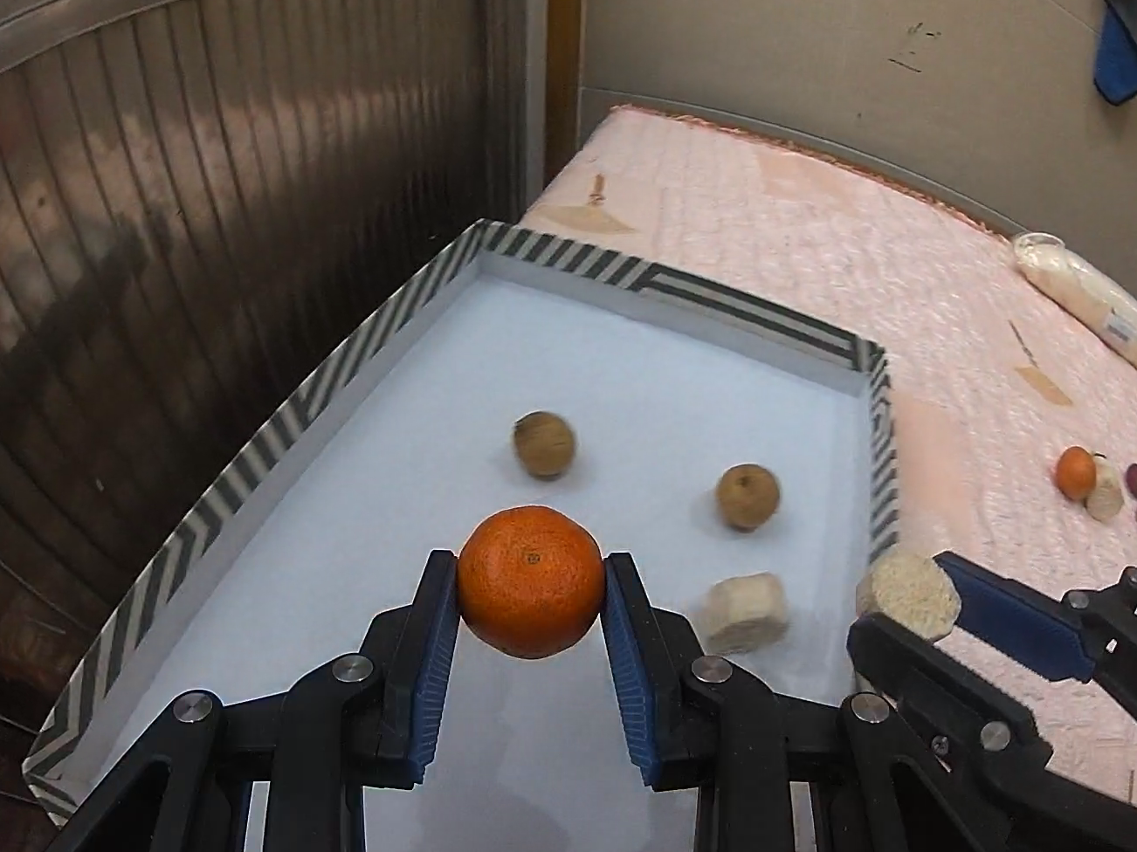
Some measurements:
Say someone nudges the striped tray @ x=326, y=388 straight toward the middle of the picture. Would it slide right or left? right
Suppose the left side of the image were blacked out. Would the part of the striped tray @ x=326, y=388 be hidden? yes
